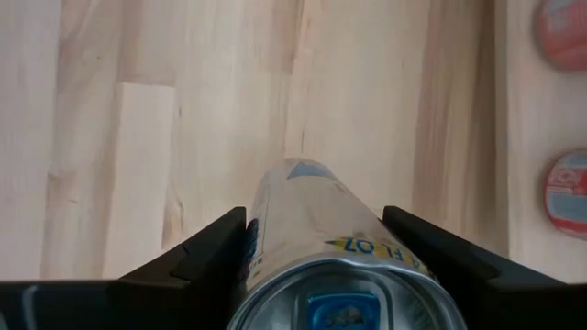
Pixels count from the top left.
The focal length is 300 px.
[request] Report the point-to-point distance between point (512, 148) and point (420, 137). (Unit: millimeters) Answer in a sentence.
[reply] The actual distance between point (512, 148) and point (420, 137) is close to 66 millimeters.
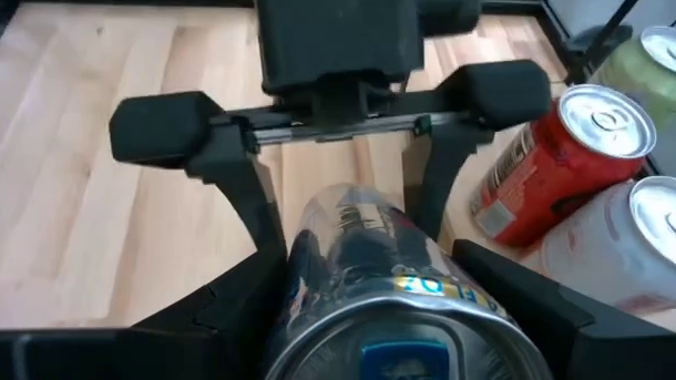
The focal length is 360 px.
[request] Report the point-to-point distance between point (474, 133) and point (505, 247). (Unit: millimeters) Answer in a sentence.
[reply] The actual distance between point (474, 133) and point (505, 247) is close to 163 millimeters.
